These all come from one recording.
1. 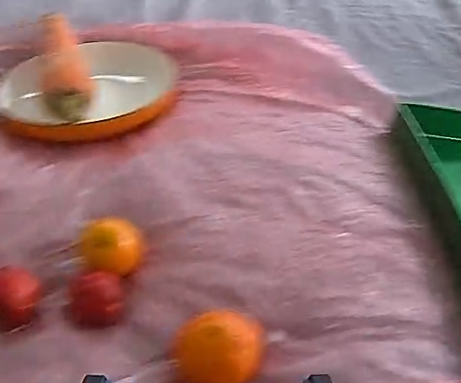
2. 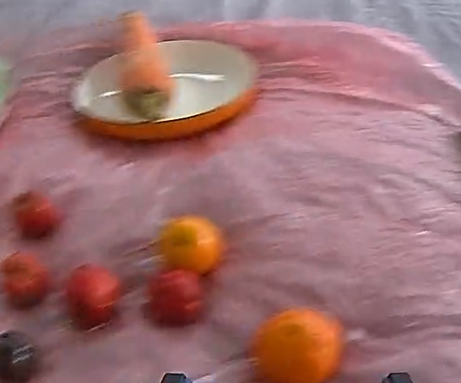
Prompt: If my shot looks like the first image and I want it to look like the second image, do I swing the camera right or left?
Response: left

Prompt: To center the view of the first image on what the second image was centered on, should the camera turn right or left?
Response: left

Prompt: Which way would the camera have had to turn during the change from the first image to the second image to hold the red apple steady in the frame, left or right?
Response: right

